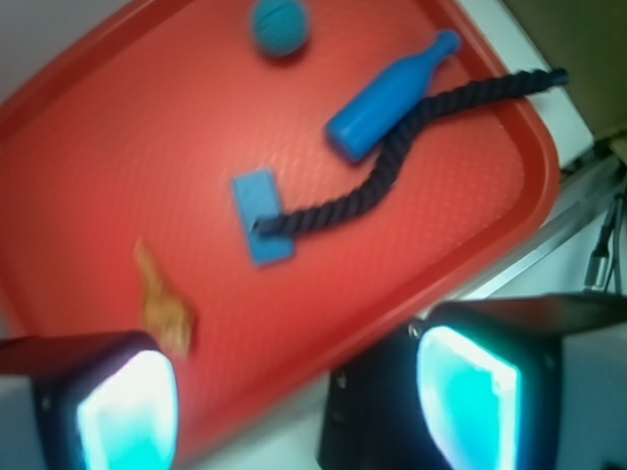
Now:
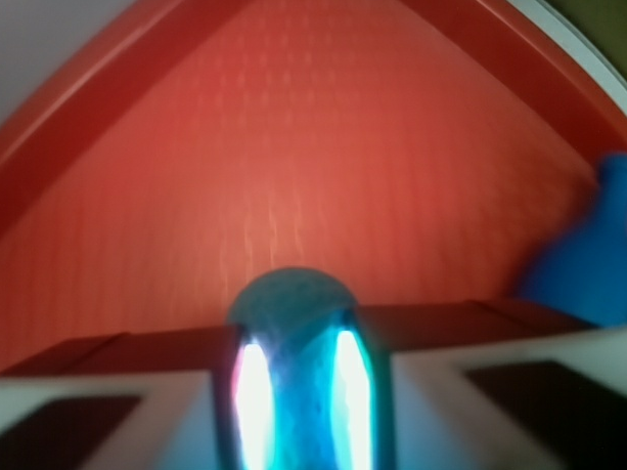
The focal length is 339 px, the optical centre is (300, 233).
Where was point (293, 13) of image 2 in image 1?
out of view
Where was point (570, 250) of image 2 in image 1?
[397, 64]
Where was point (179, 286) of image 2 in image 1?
[230, 58]
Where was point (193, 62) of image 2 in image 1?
out of view
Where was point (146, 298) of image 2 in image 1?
[216, 61]
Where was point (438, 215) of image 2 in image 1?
[354, 52]
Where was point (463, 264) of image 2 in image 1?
[360, 77]
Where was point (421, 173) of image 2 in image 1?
[352, 31]
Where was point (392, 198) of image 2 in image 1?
[334, 40]
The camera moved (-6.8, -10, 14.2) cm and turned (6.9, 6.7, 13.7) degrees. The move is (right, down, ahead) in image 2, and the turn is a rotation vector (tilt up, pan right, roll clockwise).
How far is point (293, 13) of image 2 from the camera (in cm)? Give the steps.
In image 1: out of view, so can't triangulate
Depth by eye ≈ 12.6 cm
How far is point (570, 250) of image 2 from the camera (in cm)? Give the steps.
In image 1: (397, 64)
Lens distortion: too large to triangulate
Depth by eye ≈ 9.6 cm
